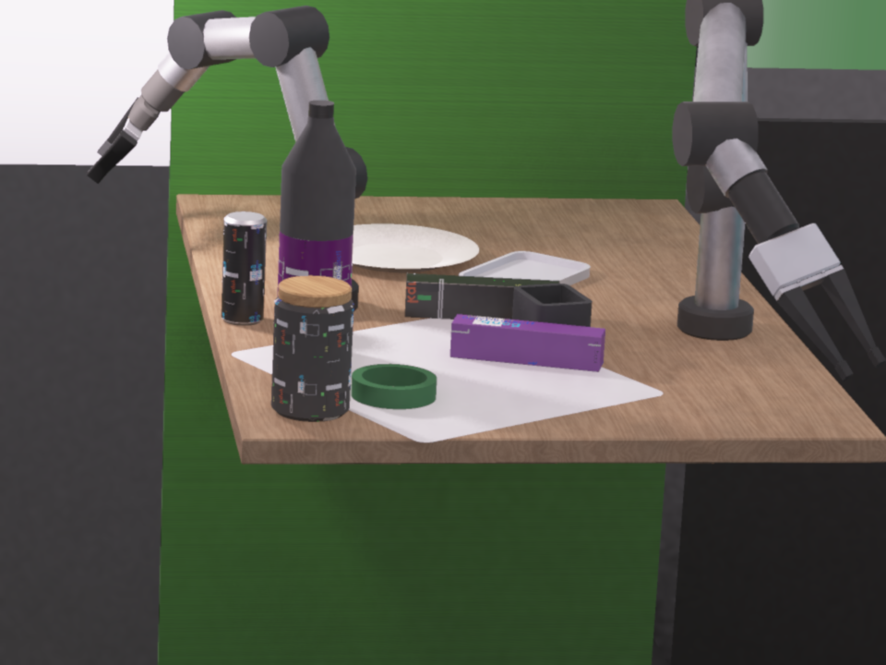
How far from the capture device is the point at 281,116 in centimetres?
444.1

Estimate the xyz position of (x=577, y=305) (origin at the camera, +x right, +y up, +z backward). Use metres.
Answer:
(0.163, 0.033, -3.770)

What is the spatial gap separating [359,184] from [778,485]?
1.383m

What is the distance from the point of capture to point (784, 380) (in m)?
3.731

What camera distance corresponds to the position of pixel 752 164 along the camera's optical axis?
3.485 metres

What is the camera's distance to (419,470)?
462.9 cm

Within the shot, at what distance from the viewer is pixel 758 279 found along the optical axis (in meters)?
4.913

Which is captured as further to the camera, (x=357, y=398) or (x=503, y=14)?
(x=503, y=14)

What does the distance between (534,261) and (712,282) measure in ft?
1.231

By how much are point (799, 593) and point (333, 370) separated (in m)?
1.799

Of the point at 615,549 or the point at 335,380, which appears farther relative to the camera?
the point at 615,549

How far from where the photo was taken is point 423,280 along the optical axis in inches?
153.69

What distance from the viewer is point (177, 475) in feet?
15.009

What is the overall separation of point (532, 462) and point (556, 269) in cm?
71.2

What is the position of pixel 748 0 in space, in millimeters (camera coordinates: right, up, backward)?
(377, 410, -3830)

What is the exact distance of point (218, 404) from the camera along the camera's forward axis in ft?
14.935

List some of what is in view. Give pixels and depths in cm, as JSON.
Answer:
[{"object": "jar", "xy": [312, 348], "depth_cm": 345.9}, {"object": "can", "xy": [244, 268], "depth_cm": 381.3}]

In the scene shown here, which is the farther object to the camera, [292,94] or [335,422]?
[292,94]
